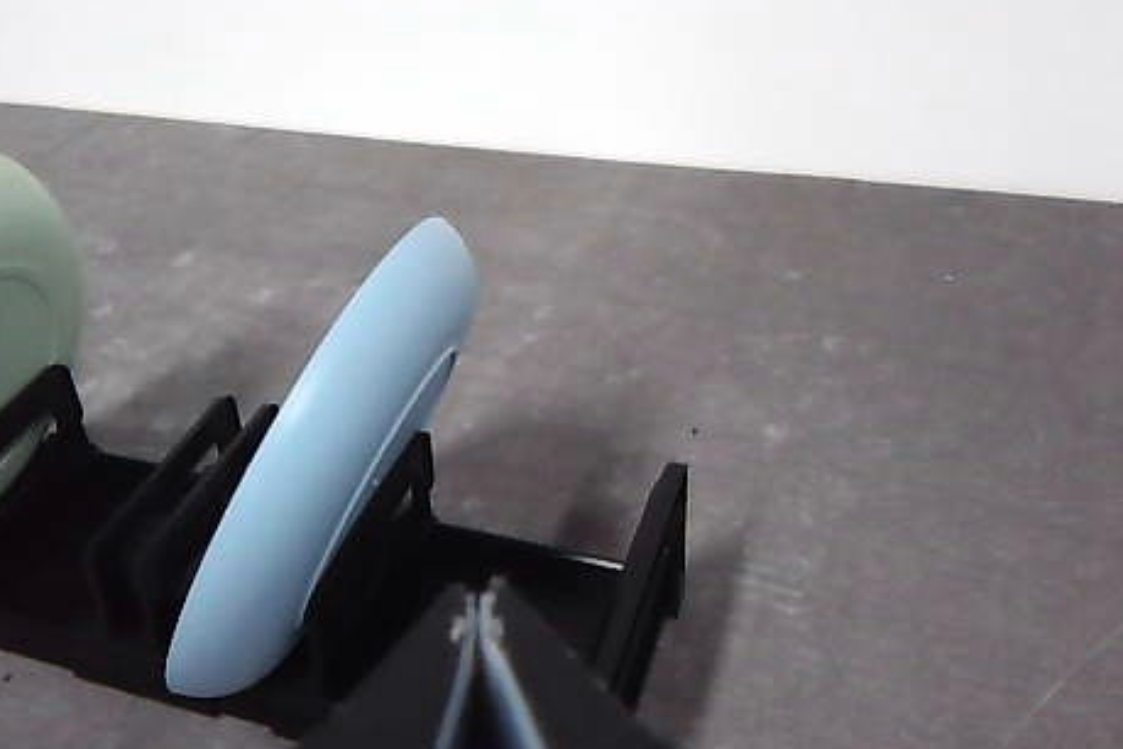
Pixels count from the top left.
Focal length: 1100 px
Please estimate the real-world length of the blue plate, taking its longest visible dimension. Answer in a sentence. It's about 0.18 m long.
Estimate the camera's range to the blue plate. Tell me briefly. Roughly 0.33 m.
